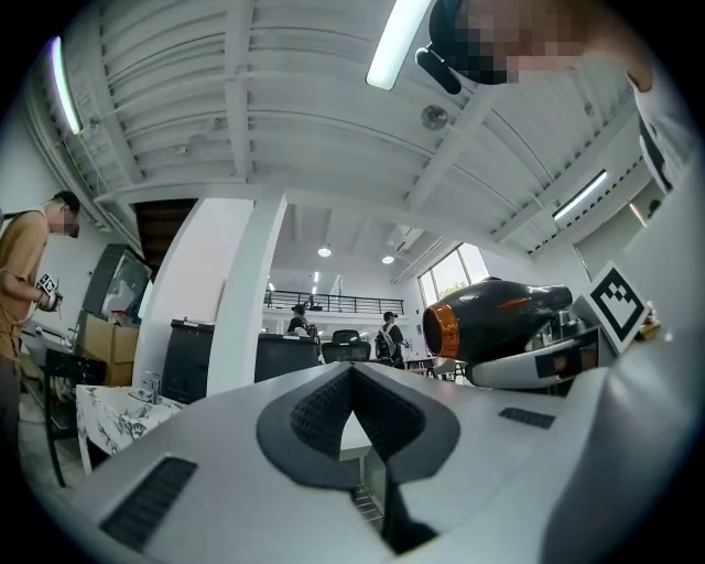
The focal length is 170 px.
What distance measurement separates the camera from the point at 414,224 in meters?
1.978

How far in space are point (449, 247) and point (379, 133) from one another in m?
5.532

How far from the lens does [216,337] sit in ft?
2.515

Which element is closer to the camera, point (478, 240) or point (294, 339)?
point (294, 339)

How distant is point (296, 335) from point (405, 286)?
23.145 ft

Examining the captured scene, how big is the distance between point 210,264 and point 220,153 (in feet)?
4.300

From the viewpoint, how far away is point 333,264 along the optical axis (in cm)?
704.9

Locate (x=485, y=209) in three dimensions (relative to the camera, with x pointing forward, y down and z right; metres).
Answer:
(1.963, -1.067, 1.958)

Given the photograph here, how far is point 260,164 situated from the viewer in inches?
55.25

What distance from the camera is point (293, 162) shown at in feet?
4.720

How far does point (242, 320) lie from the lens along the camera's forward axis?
85.5 centimetres

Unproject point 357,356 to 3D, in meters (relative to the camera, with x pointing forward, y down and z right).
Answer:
(1.611, 0.759, 0.051)

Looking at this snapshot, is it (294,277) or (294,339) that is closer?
(294,339)

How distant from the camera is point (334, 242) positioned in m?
7.104

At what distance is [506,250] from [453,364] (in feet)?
7.511

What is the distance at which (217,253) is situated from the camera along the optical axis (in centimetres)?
185.5

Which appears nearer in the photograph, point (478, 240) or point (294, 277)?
point (478, 240)
